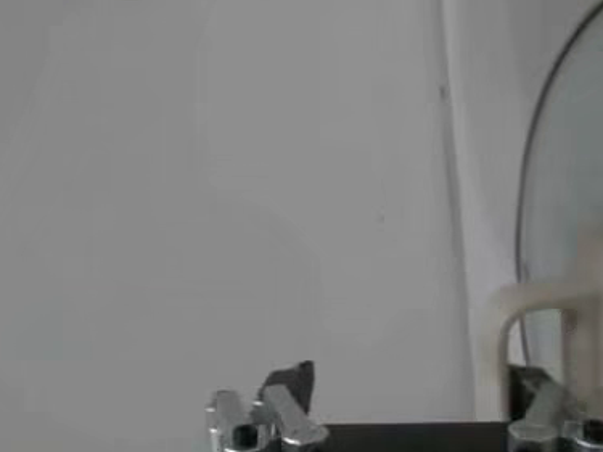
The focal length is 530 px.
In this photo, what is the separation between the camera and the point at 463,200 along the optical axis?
0.473 metres

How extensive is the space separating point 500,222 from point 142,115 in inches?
12.61

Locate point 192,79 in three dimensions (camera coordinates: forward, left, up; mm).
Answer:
(485, 93, 127)

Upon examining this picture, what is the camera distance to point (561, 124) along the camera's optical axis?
25.9cm

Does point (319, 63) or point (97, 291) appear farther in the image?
point (97, 291)

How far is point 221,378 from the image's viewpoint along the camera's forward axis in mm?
530

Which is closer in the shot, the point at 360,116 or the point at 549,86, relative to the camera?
the point at 549,86

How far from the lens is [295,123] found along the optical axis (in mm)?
489

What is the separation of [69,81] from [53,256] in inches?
6.15

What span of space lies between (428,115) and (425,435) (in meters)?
0.372

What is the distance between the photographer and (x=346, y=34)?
47.6 cm

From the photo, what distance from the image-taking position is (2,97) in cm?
49.2

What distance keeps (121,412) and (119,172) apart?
23.4 cm

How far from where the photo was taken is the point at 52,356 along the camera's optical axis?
530mm

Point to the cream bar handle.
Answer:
[573,296]

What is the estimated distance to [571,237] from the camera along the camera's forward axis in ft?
0.856

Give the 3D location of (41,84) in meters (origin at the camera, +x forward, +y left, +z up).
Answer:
(0.490, 0.219, 0.120)

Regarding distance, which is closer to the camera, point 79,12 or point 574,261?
point 574,261
